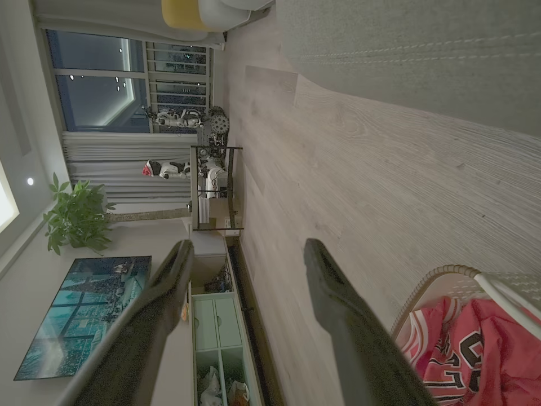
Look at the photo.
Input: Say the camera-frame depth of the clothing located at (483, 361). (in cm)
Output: 36.9
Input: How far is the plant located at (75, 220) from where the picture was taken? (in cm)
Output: 277.9
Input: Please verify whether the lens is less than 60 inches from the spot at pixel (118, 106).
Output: No
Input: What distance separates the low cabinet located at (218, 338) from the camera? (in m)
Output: 1.718
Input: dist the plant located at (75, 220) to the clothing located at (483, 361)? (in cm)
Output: 334.9
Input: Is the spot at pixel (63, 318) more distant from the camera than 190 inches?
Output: No
